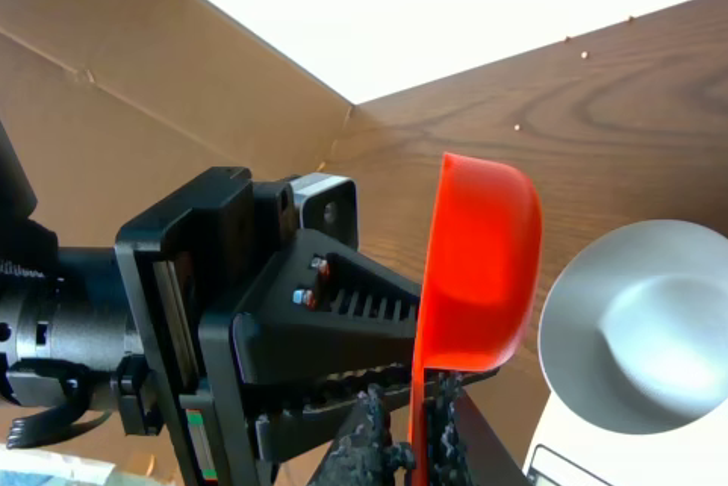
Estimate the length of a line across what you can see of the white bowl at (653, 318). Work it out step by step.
True size ≈ 11.3 cm
Edges: (643, 223), (661, 431)
Apparent size = √((661 − 643)² + (431 − 223)²) = 209 px
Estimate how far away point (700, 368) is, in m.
0.265
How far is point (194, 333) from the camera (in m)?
0.133
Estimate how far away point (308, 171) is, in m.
0.970
